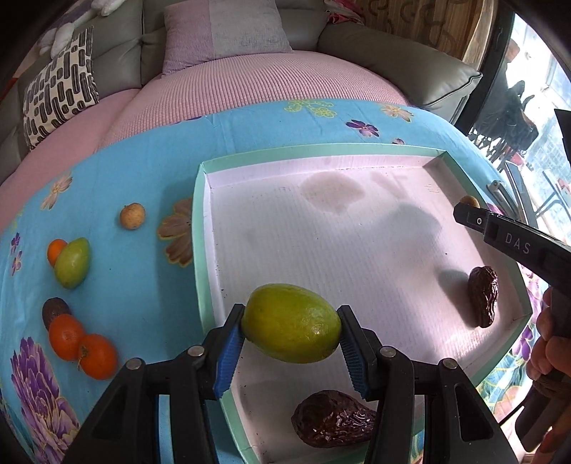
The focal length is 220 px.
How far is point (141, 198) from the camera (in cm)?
18.2
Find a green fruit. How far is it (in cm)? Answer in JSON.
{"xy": [291, 323], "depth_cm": 9.1}
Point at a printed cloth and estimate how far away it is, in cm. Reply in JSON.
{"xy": [150, 171], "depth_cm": 20.0}
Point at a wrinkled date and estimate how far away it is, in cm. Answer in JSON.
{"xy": [333, 422], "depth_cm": 8.2}
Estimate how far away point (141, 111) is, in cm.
29.1
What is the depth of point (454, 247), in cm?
17.2
